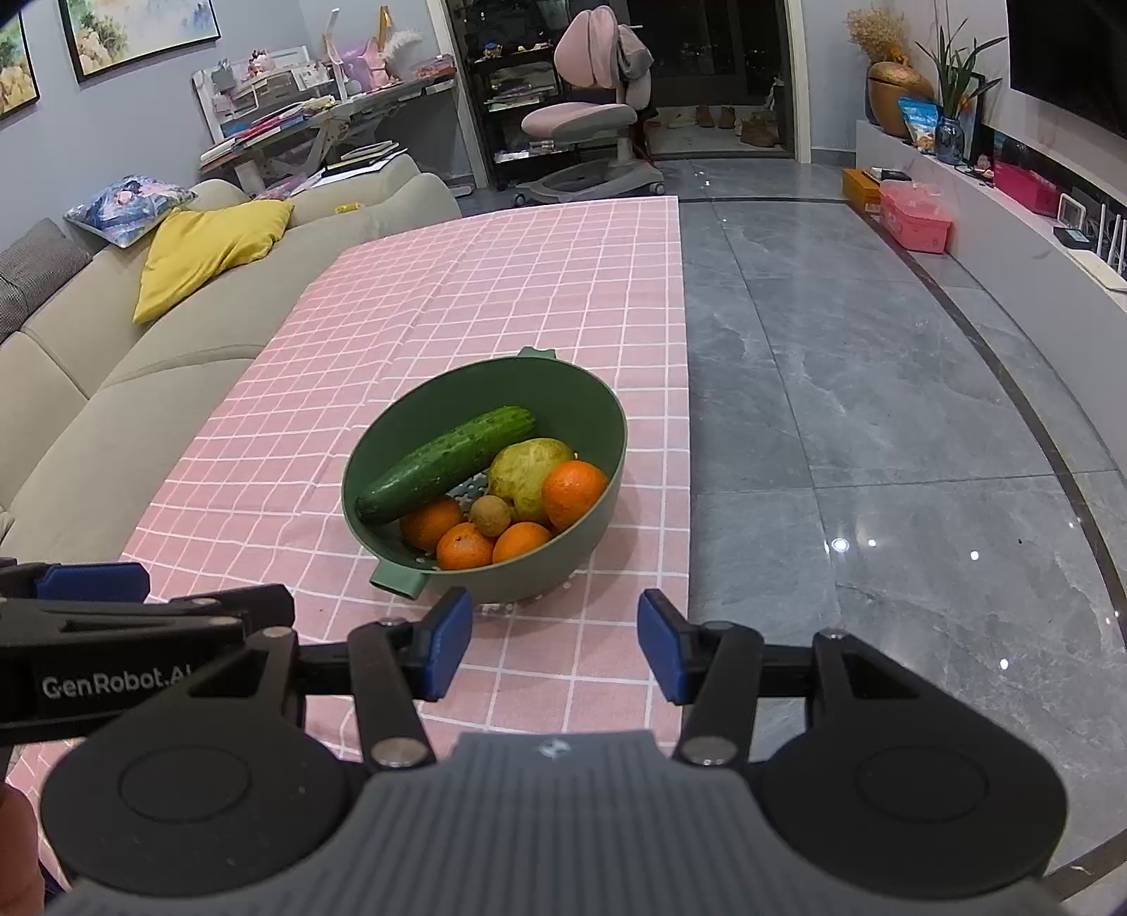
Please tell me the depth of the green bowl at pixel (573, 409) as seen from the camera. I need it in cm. I'd estimate 39.2 centimetres.
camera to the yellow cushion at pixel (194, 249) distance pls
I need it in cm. It's about 107.9 centimetres away.
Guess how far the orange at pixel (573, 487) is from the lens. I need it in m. Around 0.323 metres.
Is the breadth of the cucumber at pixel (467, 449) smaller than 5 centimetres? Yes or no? Yes
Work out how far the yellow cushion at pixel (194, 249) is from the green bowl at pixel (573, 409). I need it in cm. Just about 132.2 centimetres.
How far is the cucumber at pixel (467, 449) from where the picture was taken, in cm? About 36.8 centimetres.
